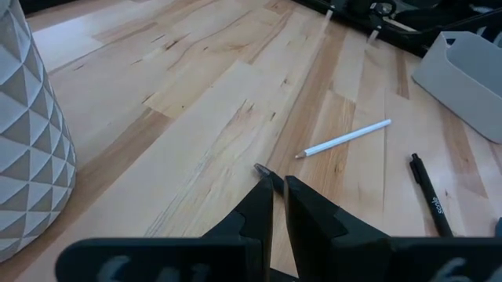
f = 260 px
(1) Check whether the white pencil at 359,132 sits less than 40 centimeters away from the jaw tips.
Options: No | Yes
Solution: Yes
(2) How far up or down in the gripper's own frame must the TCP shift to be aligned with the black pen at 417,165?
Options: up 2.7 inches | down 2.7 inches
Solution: down 2.7 inches
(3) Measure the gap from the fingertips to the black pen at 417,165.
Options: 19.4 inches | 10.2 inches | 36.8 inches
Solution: 10.2 inches
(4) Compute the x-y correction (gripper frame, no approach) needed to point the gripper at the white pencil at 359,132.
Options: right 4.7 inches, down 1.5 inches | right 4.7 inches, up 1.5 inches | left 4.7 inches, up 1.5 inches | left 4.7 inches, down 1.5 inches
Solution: right 4.7 inches, down 1.5 inches
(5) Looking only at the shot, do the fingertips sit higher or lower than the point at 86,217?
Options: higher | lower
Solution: higher
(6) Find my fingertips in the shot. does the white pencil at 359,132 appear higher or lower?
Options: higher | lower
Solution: higher
